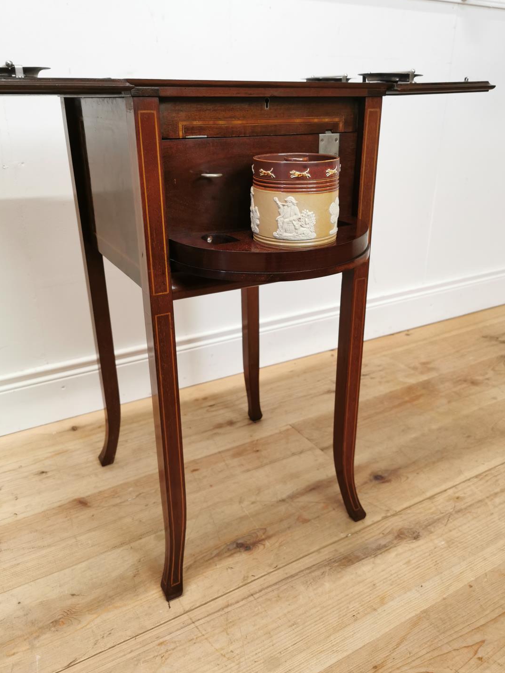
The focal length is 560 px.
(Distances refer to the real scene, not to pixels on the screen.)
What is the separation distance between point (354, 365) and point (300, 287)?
2.76 feet

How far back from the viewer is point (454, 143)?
2.14 m

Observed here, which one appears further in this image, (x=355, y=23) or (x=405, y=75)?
(x=355, y=23)

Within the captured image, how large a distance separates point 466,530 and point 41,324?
1.20 metres

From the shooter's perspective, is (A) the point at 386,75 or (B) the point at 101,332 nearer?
(A) the point at 386,75

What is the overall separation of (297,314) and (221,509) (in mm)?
866

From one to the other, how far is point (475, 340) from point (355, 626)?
1.49m

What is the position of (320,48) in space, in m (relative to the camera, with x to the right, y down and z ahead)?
(0.21, -0.88, 1.71)

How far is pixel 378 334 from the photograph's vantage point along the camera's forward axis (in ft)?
7.33

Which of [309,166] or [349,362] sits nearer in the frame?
[309,166]

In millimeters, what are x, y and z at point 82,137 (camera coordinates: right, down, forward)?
(-342, -400, 1116)

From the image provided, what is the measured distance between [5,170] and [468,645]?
1435 millimetres

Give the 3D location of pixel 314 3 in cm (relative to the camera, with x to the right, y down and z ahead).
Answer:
(19, -99, 166)

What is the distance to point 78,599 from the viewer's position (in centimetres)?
107

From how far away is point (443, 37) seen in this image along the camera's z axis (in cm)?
195

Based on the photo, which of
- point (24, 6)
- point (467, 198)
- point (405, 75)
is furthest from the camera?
point (467, 198)

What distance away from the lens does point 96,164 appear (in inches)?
41.6

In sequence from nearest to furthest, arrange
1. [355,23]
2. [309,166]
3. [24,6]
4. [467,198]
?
[309,166] < [24,6] < [355,23] < [467,198]

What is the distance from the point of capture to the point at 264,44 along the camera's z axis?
63.5 inches

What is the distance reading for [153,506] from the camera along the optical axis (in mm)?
1314

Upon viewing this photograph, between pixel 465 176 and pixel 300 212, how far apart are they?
1.65m

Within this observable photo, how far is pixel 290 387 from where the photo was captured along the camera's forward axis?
184 cm

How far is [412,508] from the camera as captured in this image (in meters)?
1.30
